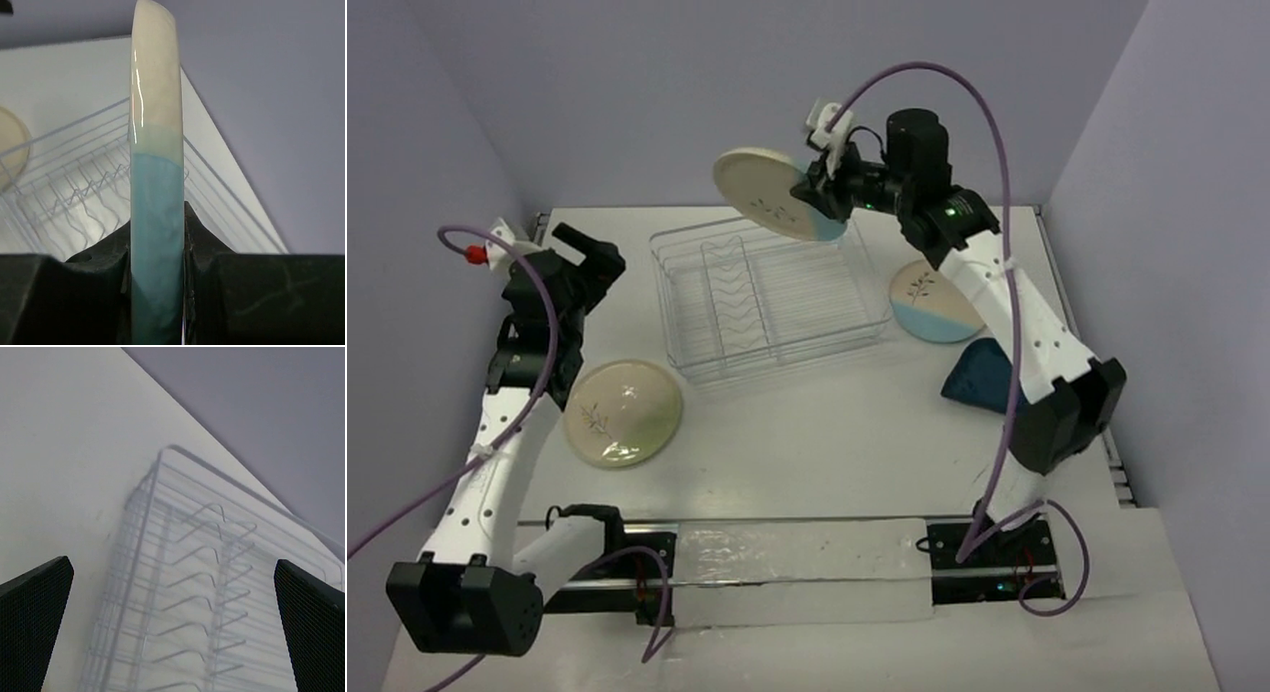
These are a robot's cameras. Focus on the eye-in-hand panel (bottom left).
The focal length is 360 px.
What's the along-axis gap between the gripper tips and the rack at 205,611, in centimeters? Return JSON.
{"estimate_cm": 13.9}
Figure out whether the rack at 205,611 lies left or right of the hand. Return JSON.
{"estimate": "right"}
